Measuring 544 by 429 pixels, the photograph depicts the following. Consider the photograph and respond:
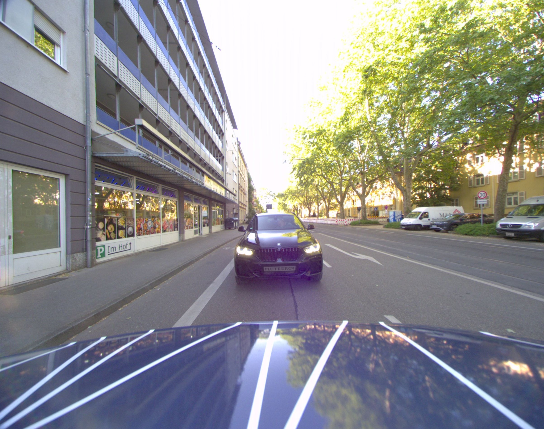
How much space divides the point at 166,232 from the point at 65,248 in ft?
17.7

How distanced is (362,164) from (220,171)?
20211mm

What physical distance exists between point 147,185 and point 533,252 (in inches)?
646

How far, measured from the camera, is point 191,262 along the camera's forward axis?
7502 millimetres

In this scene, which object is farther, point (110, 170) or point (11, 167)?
point (110, 170)

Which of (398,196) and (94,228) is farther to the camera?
(398,196)

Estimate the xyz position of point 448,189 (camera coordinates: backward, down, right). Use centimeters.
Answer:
(-2816, -349, 2456)

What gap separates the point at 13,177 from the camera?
4267mm

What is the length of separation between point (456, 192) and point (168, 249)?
38.2m

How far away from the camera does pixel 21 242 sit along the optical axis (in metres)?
4.40

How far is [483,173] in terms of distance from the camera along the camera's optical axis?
26.1m

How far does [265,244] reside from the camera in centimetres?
446

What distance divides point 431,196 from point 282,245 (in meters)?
36.1

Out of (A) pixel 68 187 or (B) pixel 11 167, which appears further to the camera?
(A) pixel 68 187

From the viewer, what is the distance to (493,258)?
710 cm

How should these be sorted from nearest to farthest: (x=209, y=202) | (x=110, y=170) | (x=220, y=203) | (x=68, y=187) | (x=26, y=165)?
(x=26, y=165) < (x=68, y=187) < (x=110, y=170) < (x=209, y=202) < (x=220, y=203)

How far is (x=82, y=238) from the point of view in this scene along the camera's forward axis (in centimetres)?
561

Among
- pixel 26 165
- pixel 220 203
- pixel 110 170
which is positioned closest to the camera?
pixel 26 165

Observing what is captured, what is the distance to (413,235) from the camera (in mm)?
15826

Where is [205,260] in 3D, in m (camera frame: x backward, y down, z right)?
(-8.33, 1.88, -2.65)

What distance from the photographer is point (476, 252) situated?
840cm

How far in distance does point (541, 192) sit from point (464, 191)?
8336 millimetres

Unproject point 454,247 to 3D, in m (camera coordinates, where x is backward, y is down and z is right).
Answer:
(-9.72, 1.59, 8.80)
